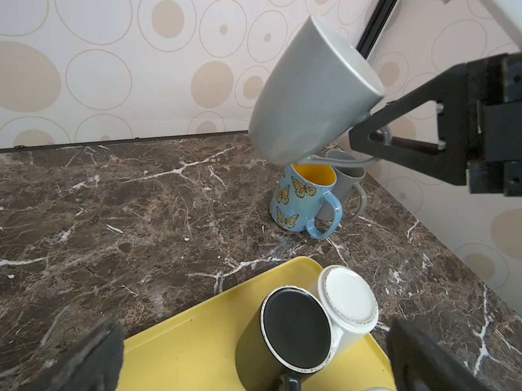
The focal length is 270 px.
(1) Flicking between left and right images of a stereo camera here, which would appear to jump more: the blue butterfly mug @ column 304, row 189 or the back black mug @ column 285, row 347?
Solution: the back black mug
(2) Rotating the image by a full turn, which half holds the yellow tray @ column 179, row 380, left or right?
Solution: left
